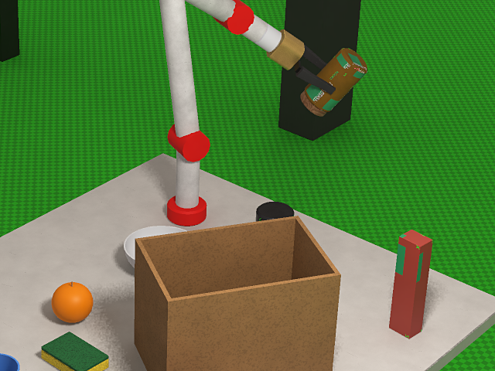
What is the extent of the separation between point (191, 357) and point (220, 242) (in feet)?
0.79

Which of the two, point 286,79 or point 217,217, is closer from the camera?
point 217,217

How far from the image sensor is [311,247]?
8.153ft

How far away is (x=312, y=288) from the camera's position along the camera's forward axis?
2381 millimetres

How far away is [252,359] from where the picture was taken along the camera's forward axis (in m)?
2.41

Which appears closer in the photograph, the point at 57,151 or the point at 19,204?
the point at 19,204

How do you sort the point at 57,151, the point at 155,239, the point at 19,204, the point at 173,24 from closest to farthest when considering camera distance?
1. the point at 155,239
2. the point at 173,24
3. the point at 19,204
4. the point at 57,151

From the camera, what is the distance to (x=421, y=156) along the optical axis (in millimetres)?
5214

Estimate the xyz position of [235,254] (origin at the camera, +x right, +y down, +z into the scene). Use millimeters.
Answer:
(-21, 122, 2537)

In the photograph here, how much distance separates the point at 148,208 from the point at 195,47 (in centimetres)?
305.2

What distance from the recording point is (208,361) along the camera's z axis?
2.38 meters

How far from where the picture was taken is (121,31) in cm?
608.6

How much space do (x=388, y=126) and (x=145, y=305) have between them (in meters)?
3.08

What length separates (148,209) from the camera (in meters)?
2.98

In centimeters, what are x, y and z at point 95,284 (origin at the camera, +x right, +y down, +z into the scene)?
(-28.9, 18.8, 272.8)

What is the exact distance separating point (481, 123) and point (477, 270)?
3.476ft

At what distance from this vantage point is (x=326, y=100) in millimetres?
2973
